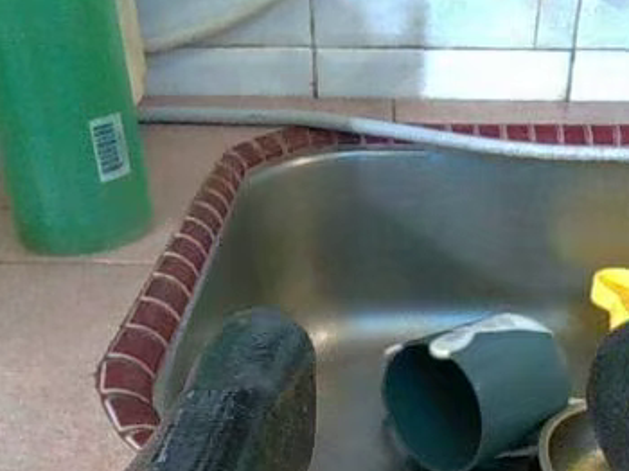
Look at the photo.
The length of the dark teal cup located at (468, 394) is about 11.2 cm.
To fit around the dark teal cup located at (468, 394), the fingers should spread 7.6 cm.
The range from the camera to the dark teal cup located at (468, 394) is 41.8 cm.
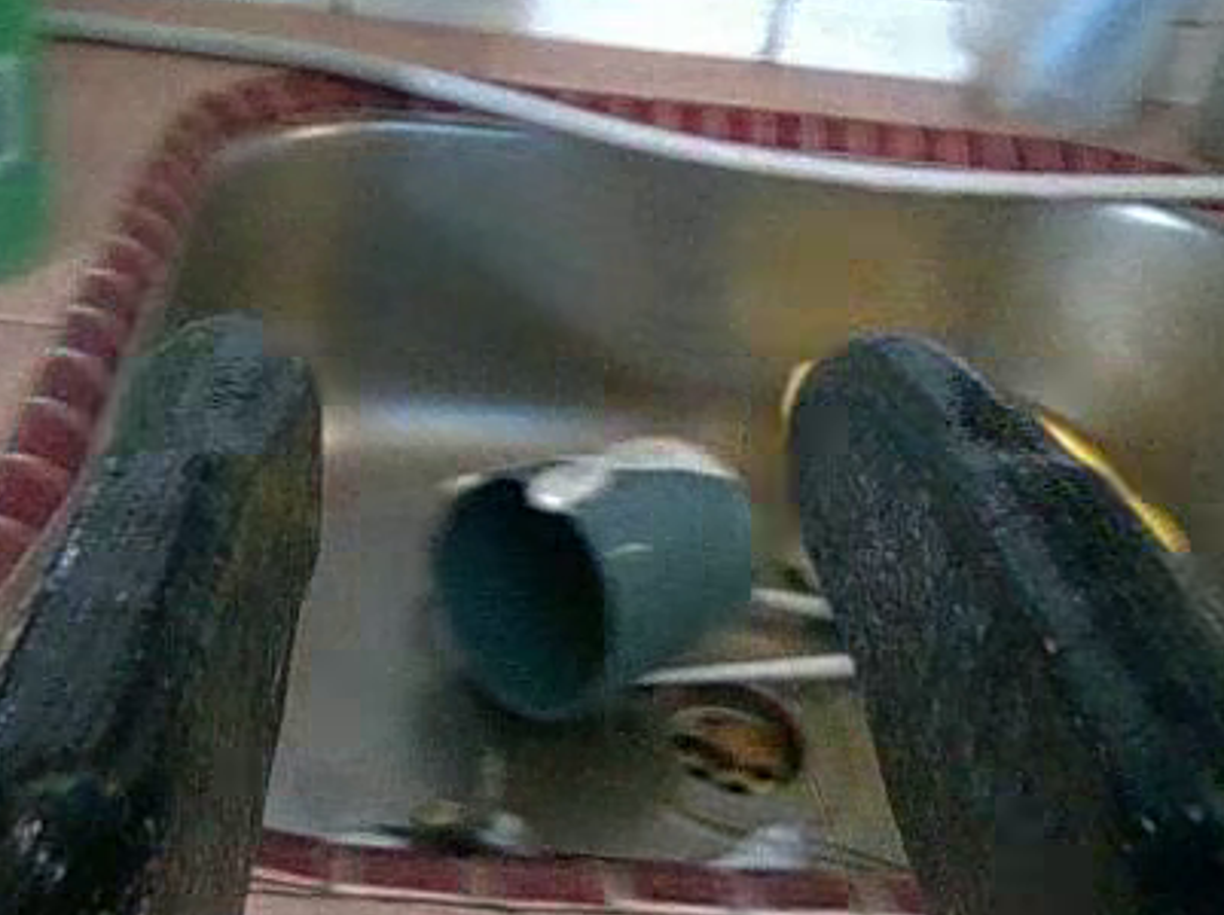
The length of the grey cup located at (596, 568) is about 10.8 cm.
To fit around the grey cup located at (596, 568), the fingers should spread 7.6 cm.
The range from the camera to the grey cup located at (596, 568) is 39.0 cm.
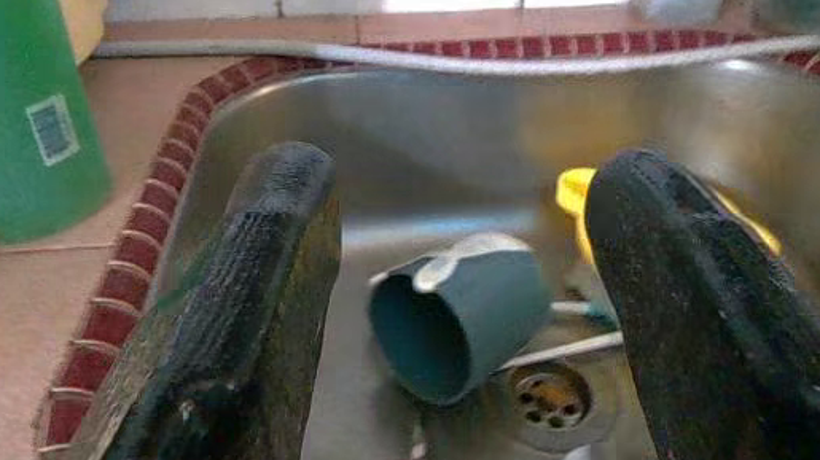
The length of the teal cup located at (460, 322) is about 11.1 cm.
To fit around the teal cup located at (460, 322), the fingers should spread 7.5 cm.
The range from the camera to the teal cup located at (460, 322) is 34.5 cm.
